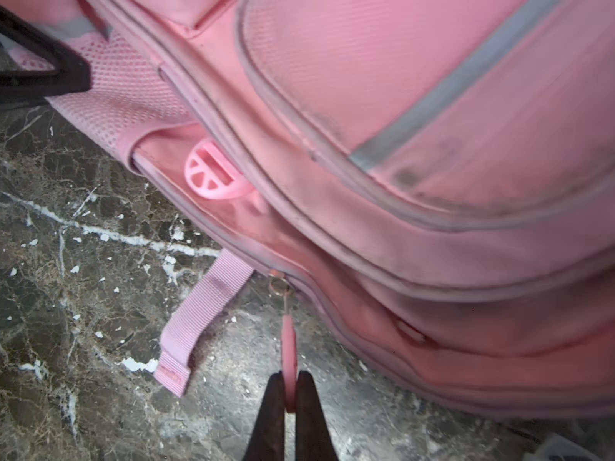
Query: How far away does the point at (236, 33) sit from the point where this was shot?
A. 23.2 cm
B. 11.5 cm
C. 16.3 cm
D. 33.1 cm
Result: B
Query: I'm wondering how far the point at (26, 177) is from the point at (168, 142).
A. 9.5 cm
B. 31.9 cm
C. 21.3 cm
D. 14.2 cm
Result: C
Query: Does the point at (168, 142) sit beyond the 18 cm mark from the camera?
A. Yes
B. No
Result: B
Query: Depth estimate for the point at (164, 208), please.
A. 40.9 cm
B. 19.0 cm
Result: B
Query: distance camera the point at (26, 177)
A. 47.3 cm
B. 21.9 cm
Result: B
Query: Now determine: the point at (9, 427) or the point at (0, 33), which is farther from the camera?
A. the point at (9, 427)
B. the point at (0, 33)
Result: A
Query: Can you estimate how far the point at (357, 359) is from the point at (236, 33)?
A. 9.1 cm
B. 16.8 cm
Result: B
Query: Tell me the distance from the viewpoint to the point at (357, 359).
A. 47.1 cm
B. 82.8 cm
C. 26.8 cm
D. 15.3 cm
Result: D
